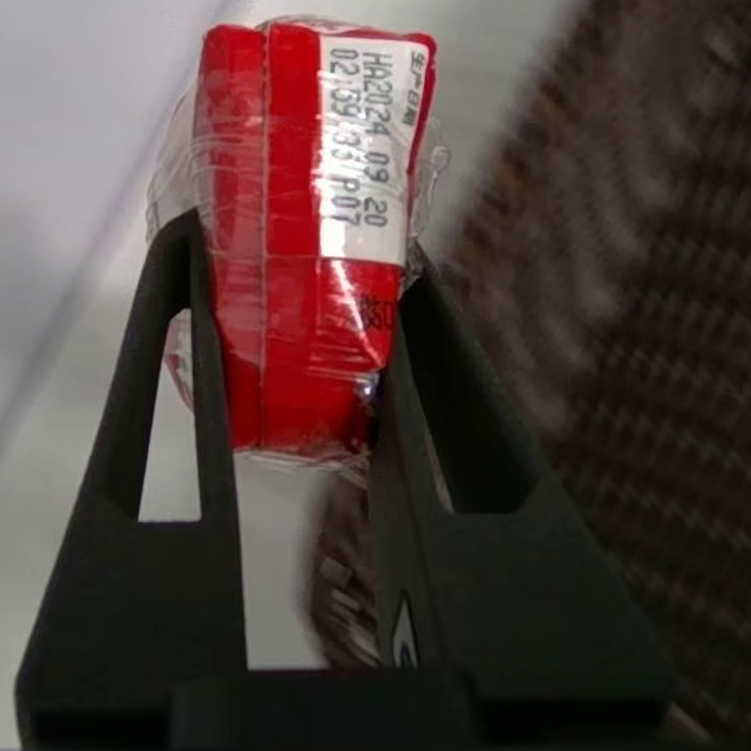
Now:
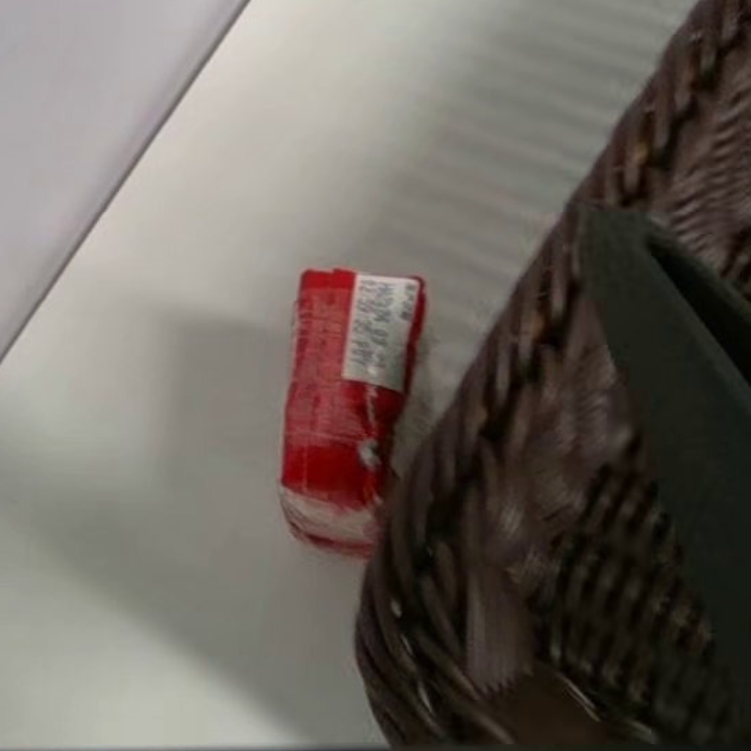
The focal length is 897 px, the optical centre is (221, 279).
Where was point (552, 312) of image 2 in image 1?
moved
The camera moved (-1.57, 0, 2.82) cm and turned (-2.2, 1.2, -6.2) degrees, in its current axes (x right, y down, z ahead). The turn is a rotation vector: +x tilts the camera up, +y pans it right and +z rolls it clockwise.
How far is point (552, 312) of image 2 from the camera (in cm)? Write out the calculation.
Match in image 1: it moved, so can't triangulate
Depth ≈ 17.6 cm
